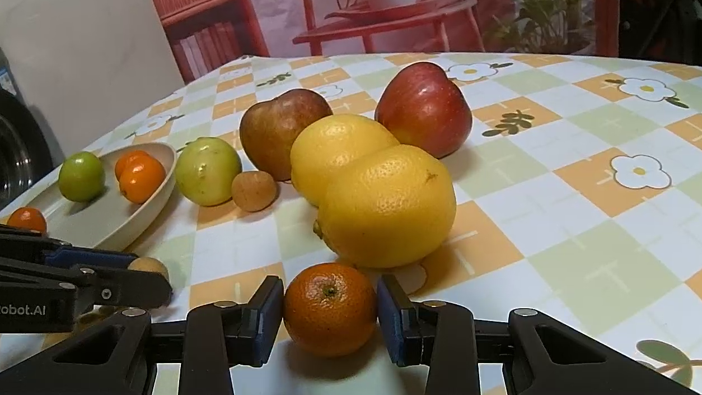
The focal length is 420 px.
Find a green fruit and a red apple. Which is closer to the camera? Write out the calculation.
Green fruit: at (207, 166), depth ≈ 27.0 cm
Red apple: at (422, 108), depth ≈ 23.6 cm
Compare the depths: 23.6 < 27.0
Closer to the camera: red apple
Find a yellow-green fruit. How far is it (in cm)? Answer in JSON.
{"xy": [388, 209], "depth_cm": 17.0}
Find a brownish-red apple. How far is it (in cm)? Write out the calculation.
Position in the image: (270, 126)
Edge pixels: (254, 164), (304, 89)
Apparent size = √((304 − 254)² + (164 − 89)²) = 90 px
True size ≈ 6.1 cm
Distance from the camera = focal length × true size ÷ apparent size = 420 × 6.1 ÷ 90 = 28.5 cm
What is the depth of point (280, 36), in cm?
90.8
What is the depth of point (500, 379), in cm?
12.6
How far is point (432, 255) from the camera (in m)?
0.199
